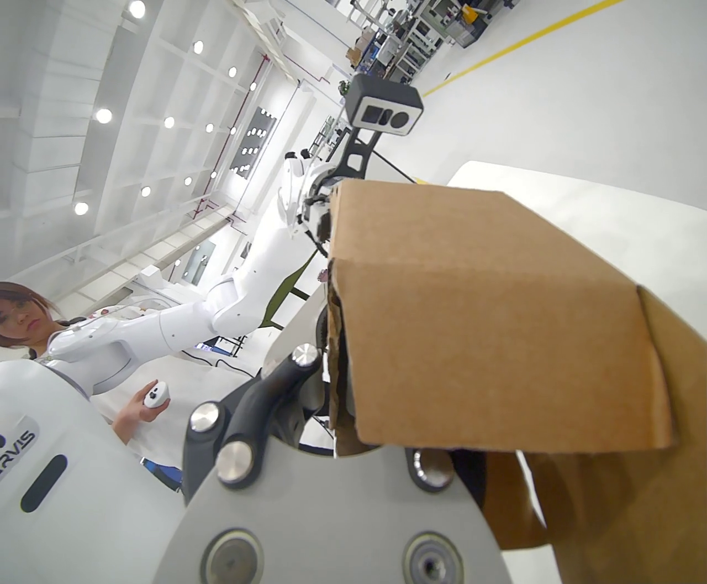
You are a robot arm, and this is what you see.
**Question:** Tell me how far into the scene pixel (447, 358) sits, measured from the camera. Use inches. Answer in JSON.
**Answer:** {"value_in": 2.2}

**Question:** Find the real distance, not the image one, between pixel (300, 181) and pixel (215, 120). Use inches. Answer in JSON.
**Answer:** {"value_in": 271.8}

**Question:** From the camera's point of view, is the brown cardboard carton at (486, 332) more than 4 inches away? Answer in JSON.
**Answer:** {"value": false}

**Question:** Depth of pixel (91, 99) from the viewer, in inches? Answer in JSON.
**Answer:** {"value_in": 133.1}

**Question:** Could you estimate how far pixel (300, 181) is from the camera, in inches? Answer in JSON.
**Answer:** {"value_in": 13.4}

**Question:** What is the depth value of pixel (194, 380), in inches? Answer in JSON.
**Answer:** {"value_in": 32.8}

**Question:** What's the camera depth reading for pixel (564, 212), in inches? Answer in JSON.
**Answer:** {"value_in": 11.8}

